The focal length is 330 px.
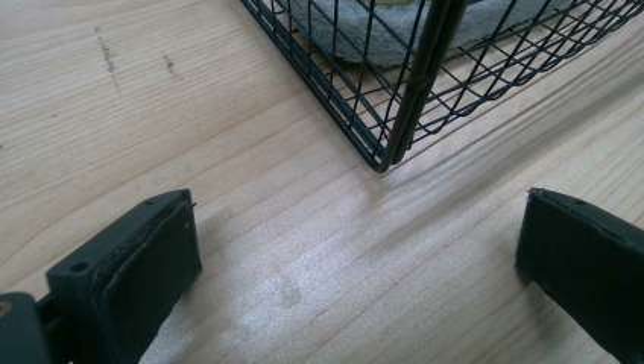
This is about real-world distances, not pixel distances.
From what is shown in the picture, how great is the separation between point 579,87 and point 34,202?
200mm

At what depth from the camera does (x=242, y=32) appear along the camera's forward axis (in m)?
0.143

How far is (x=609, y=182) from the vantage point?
10.8 cm

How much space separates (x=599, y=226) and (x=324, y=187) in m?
0.070

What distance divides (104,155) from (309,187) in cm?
7.4

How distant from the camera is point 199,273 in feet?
0.316

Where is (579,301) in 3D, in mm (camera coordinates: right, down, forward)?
(56, 26, 71)

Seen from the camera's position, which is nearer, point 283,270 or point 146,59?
point 283,270

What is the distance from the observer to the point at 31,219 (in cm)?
10.5

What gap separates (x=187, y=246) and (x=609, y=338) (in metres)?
0.092

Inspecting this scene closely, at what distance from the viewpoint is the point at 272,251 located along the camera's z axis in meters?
0.100

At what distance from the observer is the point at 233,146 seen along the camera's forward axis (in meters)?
0.117

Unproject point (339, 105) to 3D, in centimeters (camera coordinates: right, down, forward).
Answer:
(0.6, -2.8, 11.9)

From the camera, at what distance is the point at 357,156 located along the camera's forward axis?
0.375 feet

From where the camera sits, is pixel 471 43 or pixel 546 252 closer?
pixel 546 252

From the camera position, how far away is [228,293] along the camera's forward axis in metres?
0.094

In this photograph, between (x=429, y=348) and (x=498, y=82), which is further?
(x=498, y=82)
